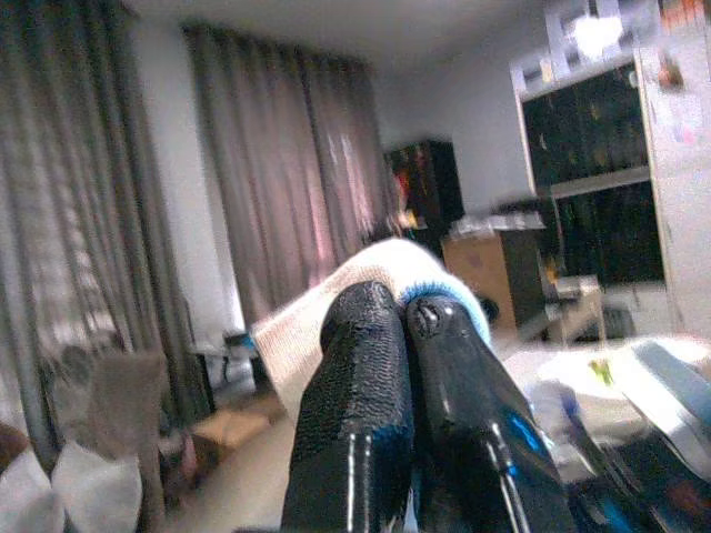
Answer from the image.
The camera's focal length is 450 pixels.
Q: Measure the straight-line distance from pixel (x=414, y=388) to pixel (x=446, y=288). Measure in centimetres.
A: 3 centimetres.
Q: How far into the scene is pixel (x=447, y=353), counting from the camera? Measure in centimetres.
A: 7 centimetres.
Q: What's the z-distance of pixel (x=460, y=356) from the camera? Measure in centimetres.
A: 7 centimetres.
